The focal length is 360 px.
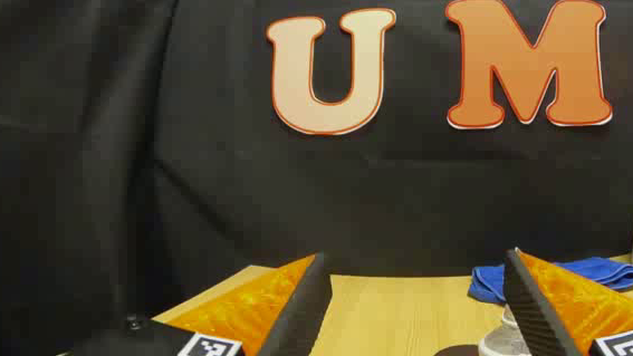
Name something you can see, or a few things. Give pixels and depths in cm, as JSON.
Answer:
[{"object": "crumpled blue cloth", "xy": [605, 273], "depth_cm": 48.8}]

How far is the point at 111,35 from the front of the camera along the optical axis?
2.332ft

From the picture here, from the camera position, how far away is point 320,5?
73.2 cm

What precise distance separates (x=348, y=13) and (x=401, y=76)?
0.207 meters

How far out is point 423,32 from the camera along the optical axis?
24.85 inches

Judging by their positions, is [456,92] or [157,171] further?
[157,171]

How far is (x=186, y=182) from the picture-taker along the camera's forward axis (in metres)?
0.857

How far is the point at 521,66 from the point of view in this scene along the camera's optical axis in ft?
1.850

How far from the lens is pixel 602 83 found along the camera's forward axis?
517 millimetres

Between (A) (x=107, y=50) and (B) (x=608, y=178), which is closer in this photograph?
(B) (x=608, y=178)

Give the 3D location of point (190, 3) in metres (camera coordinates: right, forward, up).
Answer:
(-0.382, 0.839, 0.505)

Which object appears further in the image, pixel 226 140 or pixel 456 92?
pixel 226 140

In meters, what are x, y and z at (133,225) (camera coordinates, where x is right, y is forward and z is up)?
(-0.462, 0.808, -0.157)

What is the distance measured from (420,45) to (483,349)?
61.6 cm

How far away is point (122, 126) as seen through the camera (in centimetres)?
77.0

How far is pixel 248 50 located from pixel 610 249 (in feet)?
3.273

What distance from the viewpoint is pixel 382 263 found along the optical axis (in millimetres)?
746

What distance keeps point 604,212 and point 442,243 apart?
365mm
